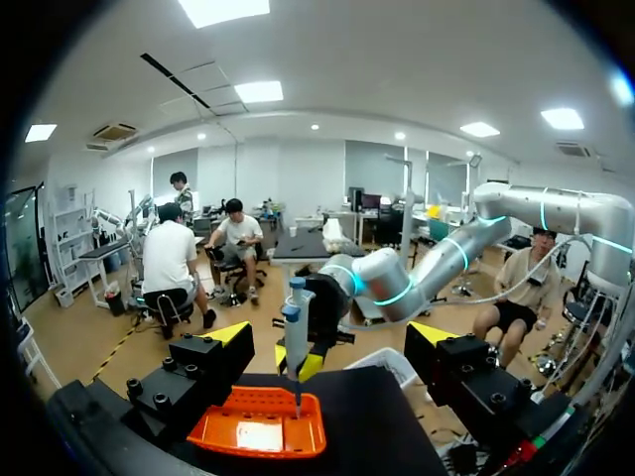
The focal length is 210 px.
**Question:** please estimate depth for pixel 212,159
Round it.
**Answer:** About 4.4 meters from the camera.

**Question:** Could you work out the distance between pixel 212,159 and pixel 308,260? Round it.
**Answer:** Around 4.5 meters.

**Question:** Figure out the depth difference between pixel 413,239 and the closer pixel 308,260
Round it.
**Answer:** 0.9 meters behind.

**Question:** Need the closer of pixel 489,168 and pixel 451,103 to the camera.
**Answer:** Pixel 451,103, I think.

**Question:** Which is nearer in depth, pixel 233,174 or pixel 422,168?
**Answer:** Pixel 233,174 is the nearer one.

